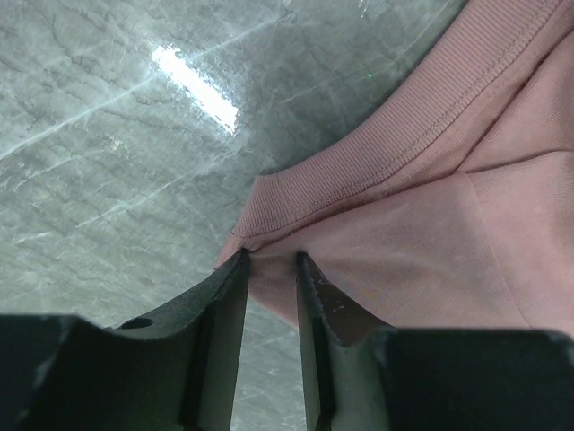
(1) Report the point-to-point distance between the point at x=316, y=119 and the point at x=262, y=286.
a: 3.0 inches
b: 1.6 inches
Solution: a
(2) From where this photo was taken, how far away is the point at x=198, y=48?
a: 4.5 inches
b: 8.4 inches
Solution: a
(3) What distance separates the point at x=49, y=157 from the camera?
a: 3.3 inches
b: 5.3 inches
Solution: b
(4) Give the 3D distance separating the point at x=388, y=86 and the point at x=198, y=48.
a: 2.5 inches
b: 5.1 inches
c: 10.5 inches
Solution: a
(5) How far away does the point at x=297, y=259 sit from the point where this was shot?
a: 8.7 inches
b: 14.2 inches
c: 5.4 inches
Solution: c
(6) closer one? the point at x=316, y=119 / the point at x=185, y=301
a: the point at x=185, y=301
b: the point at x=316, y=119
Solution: a
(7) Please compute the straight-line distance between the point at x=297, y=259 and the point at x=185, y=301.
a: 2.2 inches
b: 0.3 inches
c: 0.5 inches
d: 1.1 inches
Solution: a
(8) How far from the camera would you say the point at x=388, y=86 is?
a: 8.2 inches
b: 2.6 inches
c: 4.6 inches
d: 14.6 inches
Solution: c
